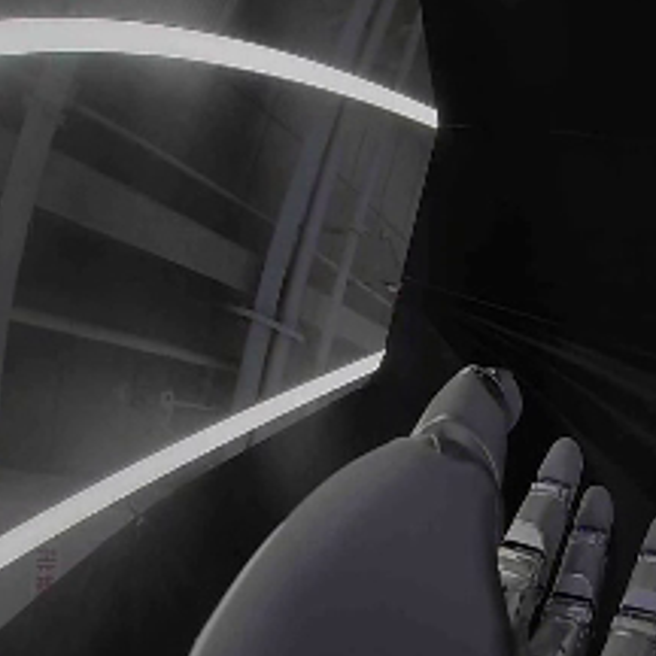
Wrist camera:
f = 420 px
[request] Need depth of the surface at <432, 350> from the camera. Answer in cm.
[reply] roughly 135.6 cm
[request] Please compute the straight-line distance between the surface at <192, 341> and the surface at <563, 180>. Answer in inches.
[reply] roughly 74.0 in
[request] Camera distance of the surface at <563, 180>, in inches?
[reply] roughly 45.9 in
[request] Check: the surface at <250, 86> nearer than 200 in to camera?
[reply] yes
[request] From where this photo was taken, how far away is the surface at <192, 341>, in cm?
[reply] roughly 227.3 cm
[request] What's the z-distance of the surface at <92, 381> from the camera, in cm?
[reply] roughly 205.5 cm
